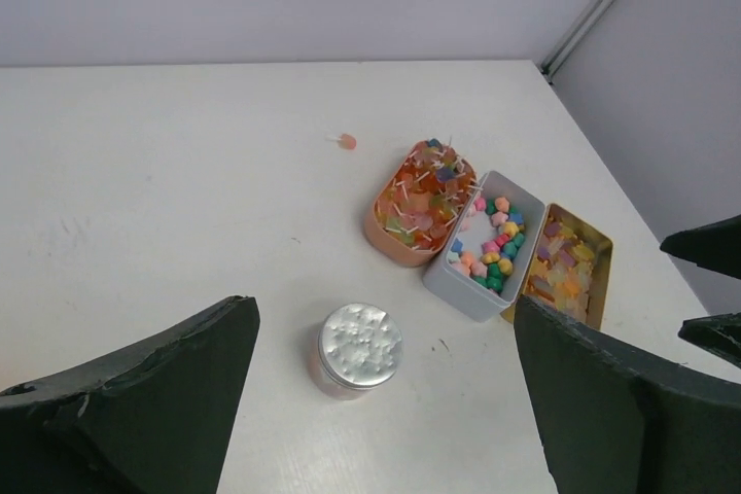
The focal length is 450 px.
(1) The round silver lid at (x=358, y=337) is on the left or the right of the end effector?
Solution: Should be left.
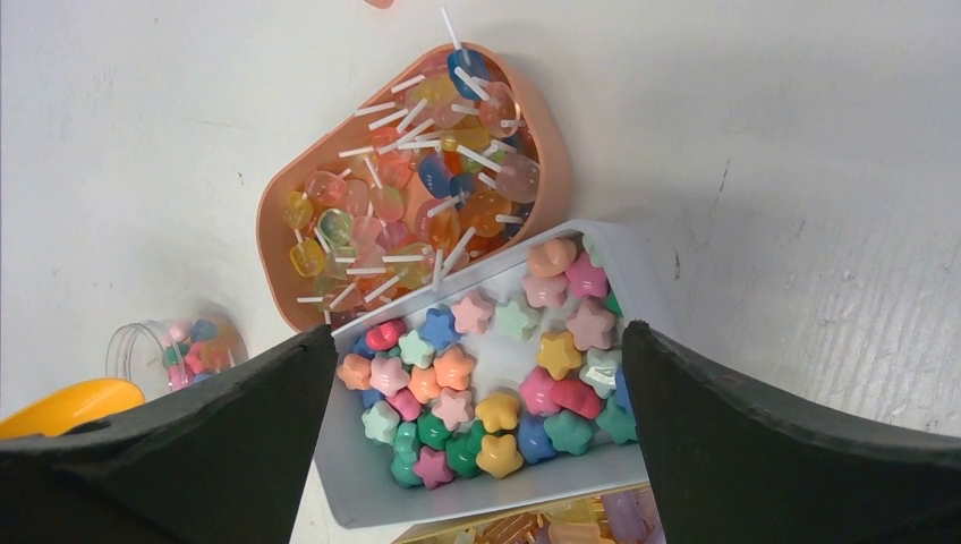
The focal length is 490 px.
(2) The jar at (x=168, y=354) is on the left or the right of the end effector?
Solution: Should be left.
